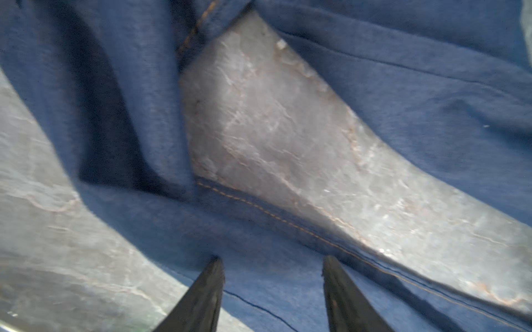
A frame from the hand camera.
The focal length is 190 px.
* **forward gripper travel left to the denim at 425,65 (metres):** 0.052
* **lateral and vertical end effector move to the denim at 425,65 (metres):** 0.088 right, then 0.087 up
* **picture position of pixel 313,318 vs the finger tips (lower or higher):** lower
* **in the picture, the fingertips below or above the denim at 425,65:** below
